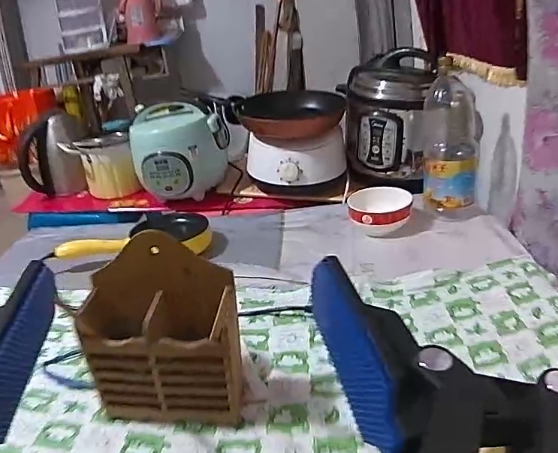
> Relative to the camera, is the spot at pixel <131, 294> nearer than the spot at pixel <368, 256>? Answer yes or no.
yes
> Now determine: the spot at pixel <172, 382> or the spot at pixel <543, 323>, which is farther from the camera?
spot at pixel <543, 323>
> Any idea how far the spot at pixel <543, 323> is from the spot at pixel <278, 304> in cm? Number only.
35.9
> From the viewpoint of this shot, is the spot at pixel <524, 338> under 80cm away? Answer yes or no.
yes
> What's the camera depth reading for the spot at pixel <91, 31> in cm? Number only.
196.9
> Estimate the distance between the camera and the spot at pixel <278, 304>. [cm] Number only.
63.3
